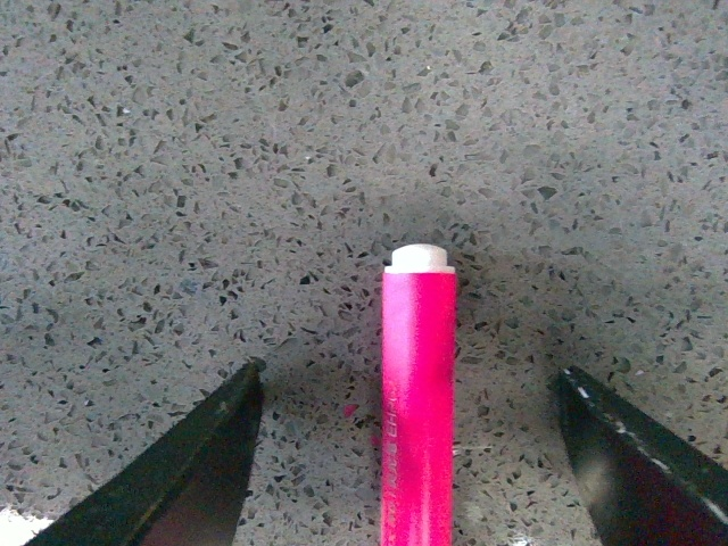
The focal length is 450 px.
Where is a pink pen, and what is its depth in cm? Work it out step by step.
Pixel: (418, 290)
Endpoints: (383, 395), (452, 395)
Size in the image = 452 - 383 = 69 px
Real size ~ 1.4 cm
Distance = focal length * real size / size in the image = 450 * 1.4 / 69 = 9.1 cm
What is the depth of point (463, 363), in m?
0.102
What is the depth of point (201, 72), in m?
0.103
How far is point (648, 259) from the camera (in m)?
0.102
